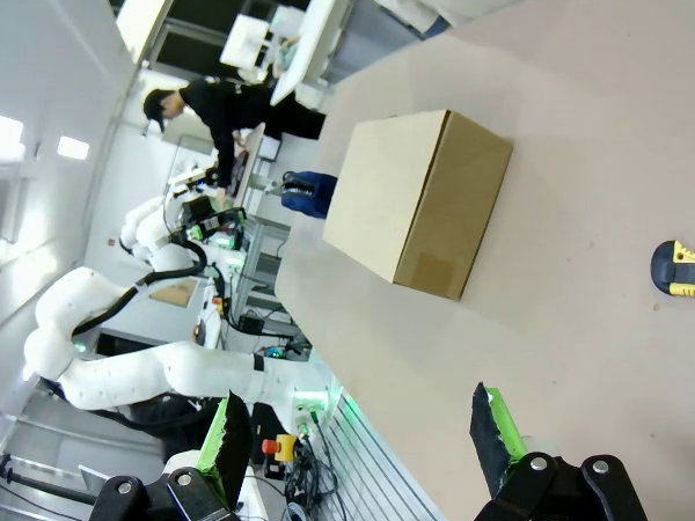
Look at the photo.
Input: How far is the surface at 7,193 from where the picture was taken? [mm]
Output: Around 2351 mm.
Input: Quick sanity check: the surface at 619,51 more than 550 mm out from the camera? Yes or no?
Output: No.
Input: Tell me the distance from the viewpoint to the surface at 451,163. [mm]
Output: Around 409 mm.
